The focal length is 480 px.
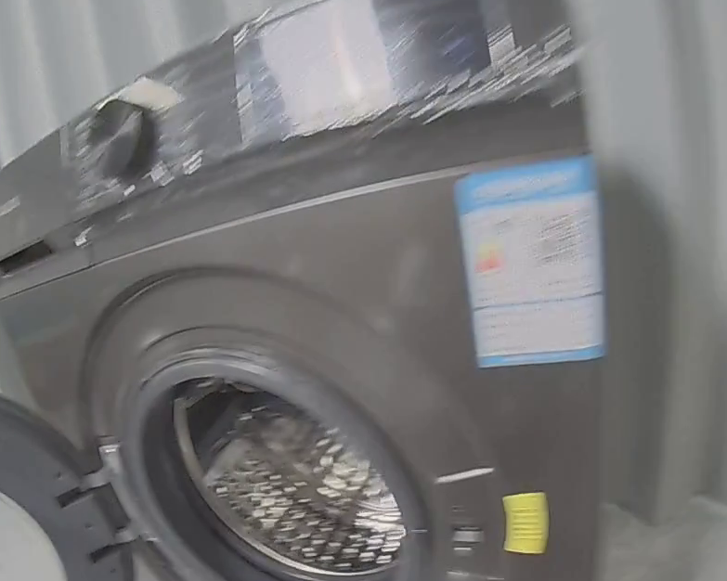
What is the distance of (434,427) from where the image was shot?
31.3 cm

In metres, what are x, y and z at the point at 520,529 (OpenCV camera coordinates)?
(0.111, 0.165, 0.302)

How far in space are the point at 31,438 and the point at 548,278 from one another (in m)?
0.482

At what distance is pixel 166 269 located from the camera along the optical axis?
1.161ft

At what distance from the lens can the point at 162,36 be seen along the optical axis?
943 mm

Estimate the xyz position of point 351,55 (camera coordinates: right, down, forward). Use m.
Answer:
(-0.007, -0.132, 0.262)

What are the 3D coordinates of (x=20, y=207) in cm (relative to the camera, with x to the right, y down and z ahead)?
(-31.6, -8.8, 39.9)

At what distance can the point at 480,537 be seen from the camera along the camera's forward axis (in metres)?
0.320

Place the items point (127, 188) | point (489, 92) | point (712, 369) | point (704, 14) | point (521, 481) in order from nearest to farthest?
1. point (489, 92)
2. point (521, 481)
3. point (127, 188)
4. point (704, 14)
5. point (712, 369)

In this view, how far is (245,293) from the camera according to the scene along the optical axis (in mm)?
341

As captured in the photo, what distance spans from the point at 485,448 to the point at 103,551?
435 mm

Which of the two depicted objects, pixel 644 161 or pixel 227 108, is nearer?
pixel 227 108

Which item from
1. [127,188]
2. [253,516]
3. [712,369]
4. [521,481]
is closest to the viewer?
[521,481]

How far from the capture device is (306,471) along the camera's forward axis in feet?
2.292

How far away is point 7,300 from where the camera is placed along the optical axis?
1.499 ft

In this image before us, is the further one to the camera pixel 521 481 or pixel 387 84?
pixel 521 481

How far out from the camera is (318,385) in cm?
34.1

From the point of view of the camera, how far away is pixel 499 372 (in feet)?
0.925

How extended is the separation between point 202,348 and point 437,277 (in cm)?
20.1

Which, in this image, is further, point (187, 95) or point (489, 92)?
point (187, 95)

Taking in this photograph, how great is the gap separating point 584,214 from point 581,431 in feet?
0.426

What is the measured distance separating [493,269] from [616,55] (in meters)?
0.637

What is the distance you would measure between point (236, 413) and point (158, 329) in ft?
1.310
